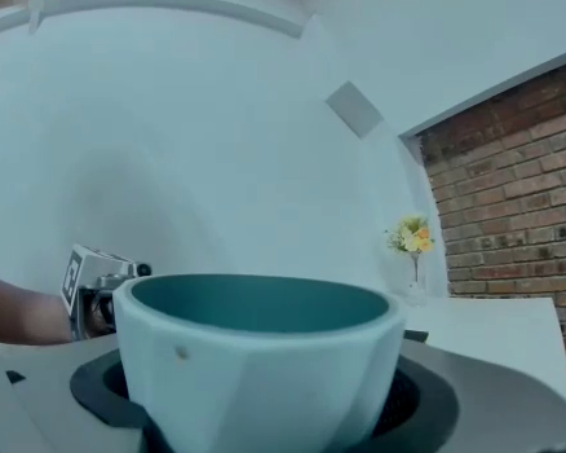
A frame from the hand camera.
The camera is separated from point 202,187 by 45.8 centimetres.
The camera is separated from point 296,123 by 64.8 centimetres.
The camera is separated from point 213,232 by 45.6 centimetres.
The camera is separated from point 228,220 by 47.8 centimetres.
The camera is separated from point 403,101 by 65.6 centimetres.
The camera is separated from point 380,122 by 71.3 centimetres.
